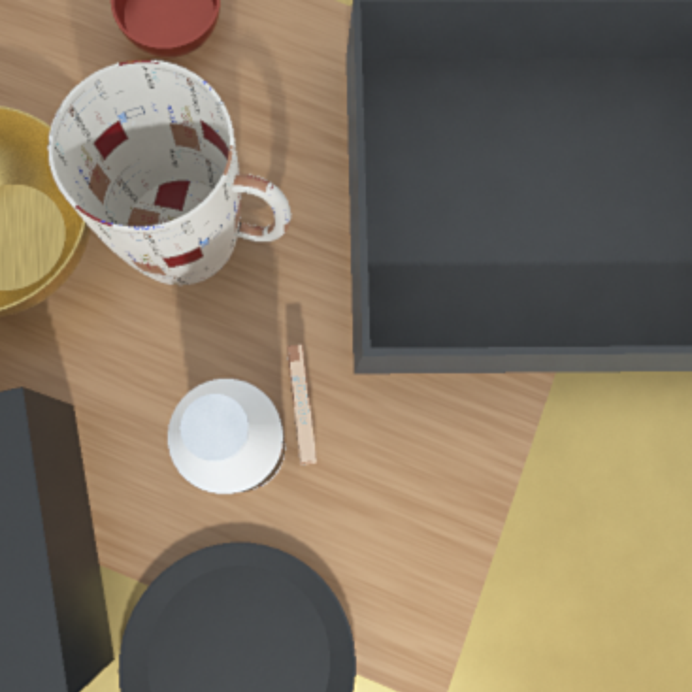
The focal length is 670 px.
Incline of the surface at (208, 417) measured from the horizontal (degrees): 0
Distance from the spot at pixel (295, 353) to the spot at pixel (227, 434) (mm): 137
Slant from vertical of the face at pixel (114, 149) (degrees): 4
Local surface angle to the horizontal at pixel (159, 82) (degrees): 90
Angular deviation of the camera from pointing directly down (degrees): 13
